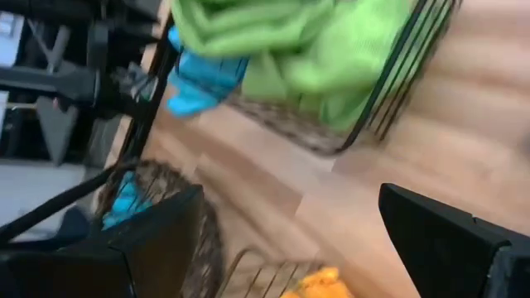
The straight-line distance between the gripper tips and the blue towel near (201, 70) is 337 millimetres.
